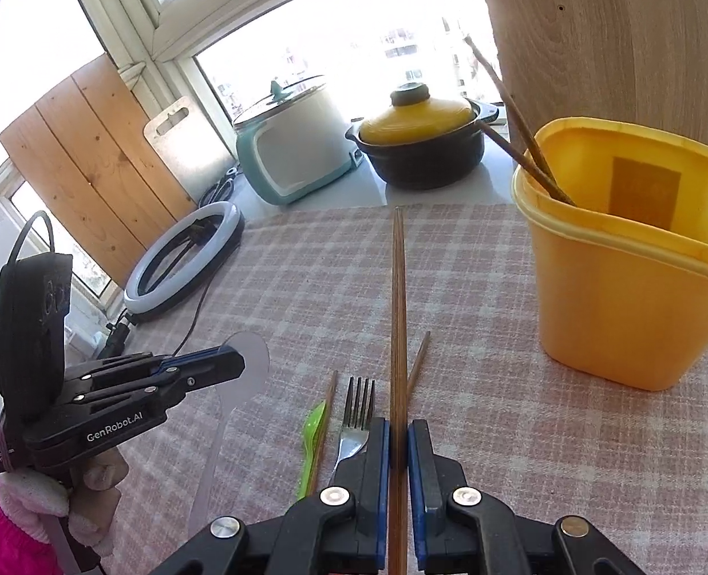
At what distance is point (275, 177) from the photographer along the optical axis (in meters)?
0.483

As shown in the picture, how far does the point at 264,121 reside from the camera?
1.437 ft

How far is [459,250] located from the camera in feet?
1.080

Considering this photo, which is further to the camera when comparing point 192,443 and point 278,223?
point 278,223

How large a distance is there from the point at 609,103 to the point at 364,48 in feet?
1.333

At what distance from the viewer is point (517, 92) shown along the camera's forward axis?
0.362 meters

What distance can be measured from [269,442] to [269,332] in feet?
0.392

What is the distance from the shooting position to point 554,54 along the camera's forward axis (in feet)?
0.995

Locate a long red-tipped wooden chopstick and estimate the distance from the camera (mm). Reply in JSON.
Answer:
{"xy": [398, 310], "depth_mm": 146}

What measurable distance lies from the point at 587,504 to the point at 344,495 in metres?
0.178

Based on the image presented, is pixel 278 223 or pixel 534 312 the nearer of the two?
pixel 534 312

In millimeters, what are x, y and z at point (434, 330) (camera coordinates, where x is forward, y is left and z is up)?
(279, -65, -34)

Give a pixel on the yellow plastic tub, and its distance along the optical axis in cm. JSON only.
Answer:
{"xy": [641, 276], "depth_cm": 11.5}

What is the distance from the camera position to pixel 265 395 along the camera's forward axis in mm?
302

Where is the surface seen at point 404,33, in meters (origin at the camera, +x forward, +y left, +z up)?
(0.472, -0.069, 0.430)

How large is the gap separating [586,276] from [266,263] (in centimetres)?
37.4

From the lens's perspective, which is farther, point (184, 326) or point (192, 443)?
point (184, 326)

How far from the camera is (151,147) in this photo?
1.958 ft

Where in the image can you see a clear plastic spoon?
(249, 359)

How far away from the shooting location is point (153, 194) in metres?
0.616
